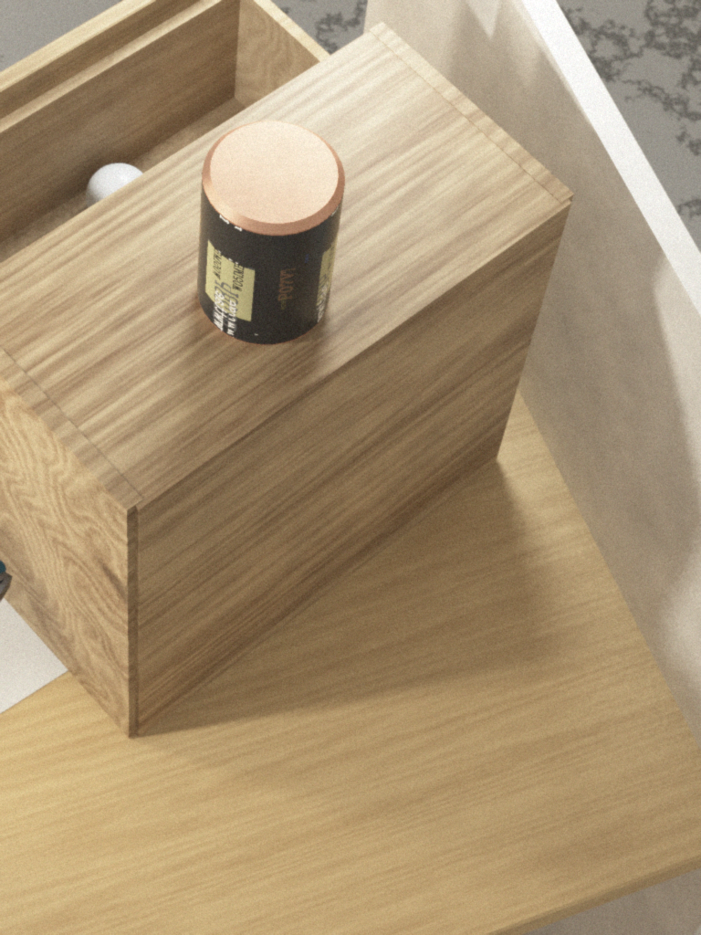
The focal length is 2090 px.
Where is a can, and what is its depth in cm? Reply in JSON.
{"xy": [268, 231], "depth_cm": 106.0}
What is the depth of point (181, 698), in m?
1.361
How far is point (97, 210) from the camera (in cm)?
119.0
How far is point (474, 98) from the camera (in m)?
1.437
